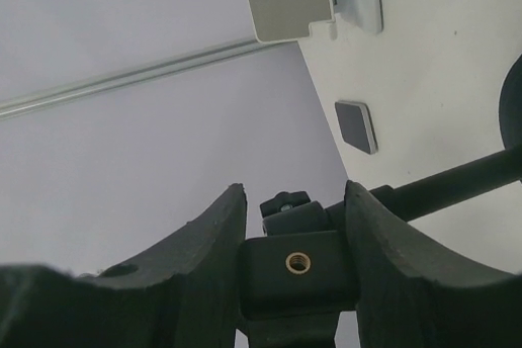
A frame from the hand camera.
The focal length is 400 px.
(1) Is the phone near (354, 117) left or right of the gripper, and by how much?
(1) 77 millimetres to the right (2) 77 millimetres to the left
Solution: (1) 77 millimetres to the right
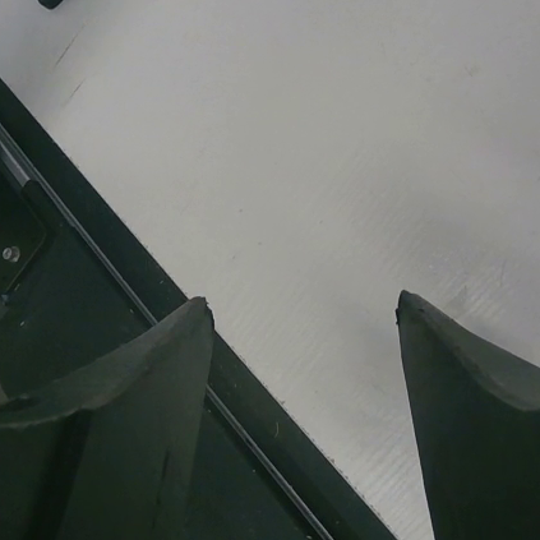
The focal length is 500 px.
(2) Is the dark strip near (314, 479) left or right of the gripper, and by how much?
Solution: 5 millimetres to the right
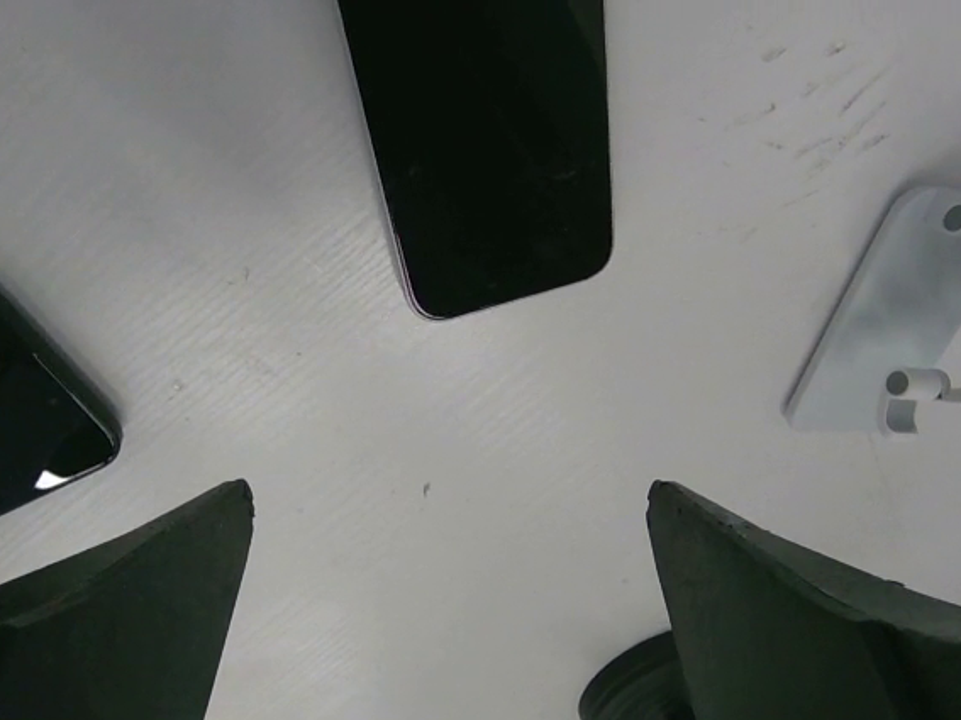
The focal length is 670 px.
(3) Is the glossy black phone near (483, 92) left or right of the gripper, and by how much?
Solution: 9 millimetres to the right
